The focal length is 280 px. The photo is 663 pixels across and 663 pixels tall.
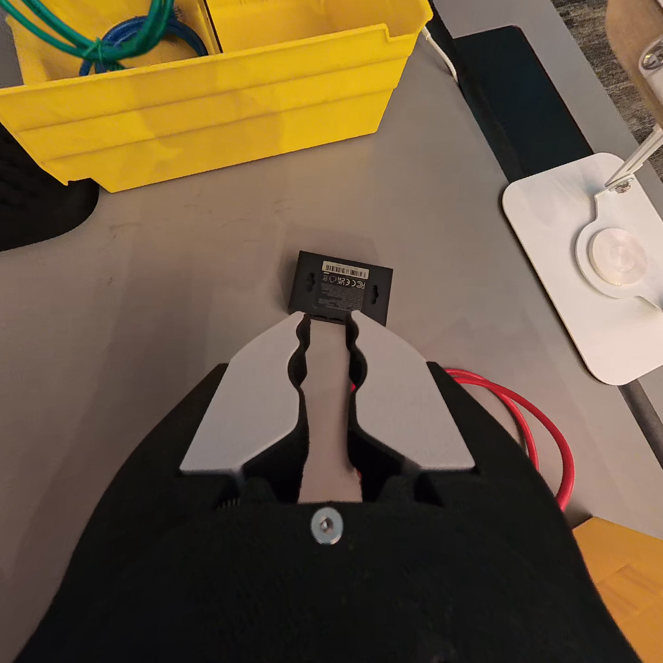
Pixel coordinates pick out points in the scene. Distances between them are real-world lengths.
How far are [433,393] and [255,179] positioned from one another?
27.3cm

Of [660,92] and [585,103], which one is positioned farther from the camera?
[585,103]

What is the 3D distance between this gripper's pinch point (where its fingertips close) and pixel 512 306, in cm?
22.2

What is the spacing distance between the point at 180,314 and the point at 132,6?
0.31 meters

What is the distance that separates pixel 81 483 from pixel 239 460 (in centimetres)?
24.1

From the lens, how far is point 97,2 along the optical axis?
0.26 meters

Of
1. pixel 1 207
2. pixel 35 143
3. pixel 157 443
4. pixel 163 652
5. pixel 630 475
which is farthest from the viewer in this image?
pixel 630 475

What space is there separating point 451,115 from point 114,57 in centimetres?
31.3

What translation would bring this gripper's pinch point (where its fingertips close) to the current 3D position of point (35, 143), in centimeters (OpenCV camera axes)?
(-19.4, -11.7, 3.9)

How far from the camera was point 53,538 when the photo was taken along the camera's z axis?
0.672 feet

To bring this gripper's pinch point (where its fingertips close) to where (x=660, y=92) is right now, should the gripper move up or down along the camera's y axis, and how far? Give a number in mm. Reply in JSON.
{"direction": "up", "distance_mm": 123}

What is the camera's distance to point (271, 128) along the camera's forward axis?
0.24 m

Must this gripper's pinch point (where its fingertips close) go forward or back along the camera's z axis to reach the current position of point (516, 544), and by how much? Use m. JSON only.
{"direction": "back", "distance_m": 0.094}

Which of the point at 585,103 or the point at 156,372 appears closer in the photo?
the point at 156,372

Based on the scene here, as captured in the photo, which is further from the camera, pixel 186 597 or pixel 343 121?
pixel 343 121

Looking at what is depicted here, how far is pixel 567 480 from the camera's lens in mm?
223

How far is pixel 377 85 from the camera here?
0.23 m

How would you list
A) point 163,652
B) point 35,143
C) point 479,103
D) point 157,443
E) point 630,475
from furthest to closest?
point 479,103 → point 630,475 → point 35,143 → point 157,443 → point 163,652

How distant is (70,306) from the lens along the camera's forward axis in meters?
0.23

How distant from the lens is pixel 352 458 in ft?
0.25

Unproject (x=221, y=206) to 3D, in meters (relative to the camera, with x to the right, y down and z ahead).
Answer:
(-0.104, -0.118, 0.263)

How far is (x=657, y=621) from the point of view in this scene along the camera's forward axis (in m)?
0.15

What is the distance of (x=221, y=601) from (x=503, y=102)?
45.8 cm

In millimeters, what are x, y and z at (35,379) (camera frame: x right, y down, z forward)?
(-237, 38, 223)

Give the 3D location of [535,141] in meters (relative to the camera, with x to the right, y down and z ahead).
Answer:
(0.228, -0.212, 0.310)

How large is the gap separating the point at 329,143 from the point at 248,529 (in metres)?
0.33

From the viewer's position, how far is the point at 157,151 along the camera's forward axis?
0.22 m
